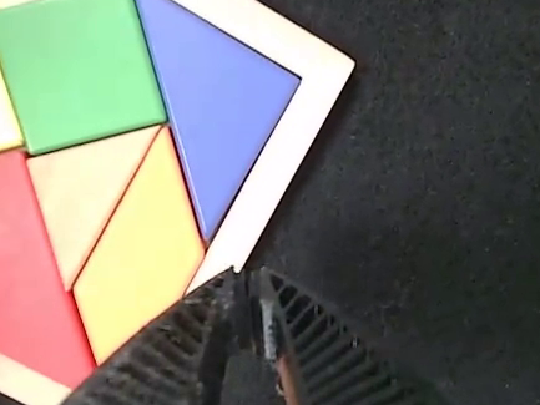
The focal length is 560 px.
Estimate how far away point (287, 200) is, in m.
0.159
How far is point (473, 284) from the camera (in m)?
0.163
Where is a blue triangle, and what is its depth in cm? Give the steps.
Pixel: (220, 117)
Endpoints: (167, 112), (297, 76)
Size in pixels = √((297 - 167)² + (112 - 76)²) = 135 px
Real size ≈ 3.6 cm
Distance = focal length × real size / size in pixels = 560 × 3.6 / 135 = 14.9 cm
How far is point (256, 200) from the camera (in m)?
0.157
